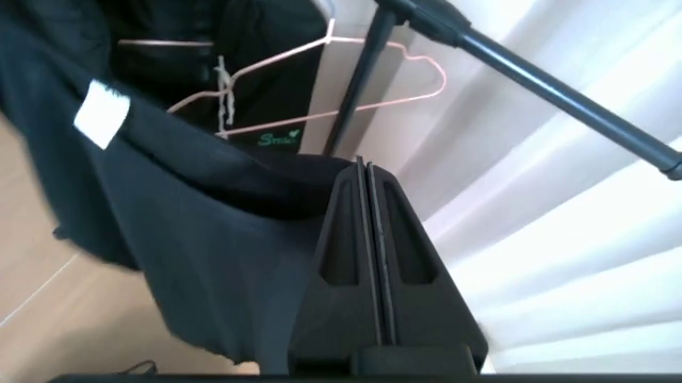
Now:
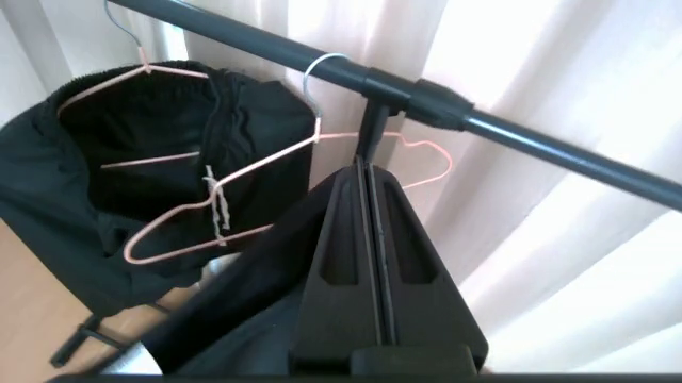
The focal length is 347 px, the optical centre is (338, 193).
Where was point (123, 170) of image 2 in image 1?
[137, 49]
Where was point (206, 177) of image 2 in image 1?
[217, 68]
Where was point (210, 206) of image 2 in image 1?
[218, 99]
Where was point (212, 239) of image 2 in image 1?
[216, 132]
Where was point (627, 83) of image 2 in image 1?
[628, 31]
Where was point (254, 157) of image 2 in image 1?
[268, 53]
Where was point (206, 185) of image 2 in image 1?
[216, 77]
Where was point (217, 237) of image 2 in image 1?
[220, 130]
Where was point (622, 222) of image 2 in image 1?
[592, 169]
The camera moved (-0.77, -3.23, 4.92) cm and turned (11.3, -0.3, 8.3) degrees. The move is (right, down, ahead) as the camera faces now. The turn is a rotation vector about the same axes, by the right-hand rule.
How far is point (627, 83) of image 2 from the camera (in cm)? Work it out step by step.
Same point in image 1: (628, 31)
Lens distortion: small
With the camera's turn undone = (628, 31) rotated by (-11.3, 0.3, -8.3) degrees = (589, 71)
Parallax in x = 589 - 627 = -38 px
Pixels from centre = 589 - 338 = 251 px
Depth = (focal length · move right - pixels from centre · move ahead) / parallax = (347 · (-0.77) - 251 · 4.92) / (-38) = (-267.19 - 1234.92) / (-38) = -1502.11 / (-38) = 39.5 cm
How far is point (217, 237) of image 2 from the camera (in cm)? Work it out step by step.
Same point in image 1: (220, 130)
Lens distortion: small
With the camera's turn undone = (220, 130) rotated by (-11.3, 0.3, -8.3) degrees = (220, 216)
Parallax in y = 216 - 237 = -21 px
Pixels from centre = 216 - 193 = 23 px
Depth = (focal length · move down - pixels from centre · move ahead) / parallax = (347 · (-3.23) - 23 · 4.92) / (-21) = (-1120.81 - 113.16) / (-21) = -1233.97 / (-21) = 58.8 cm
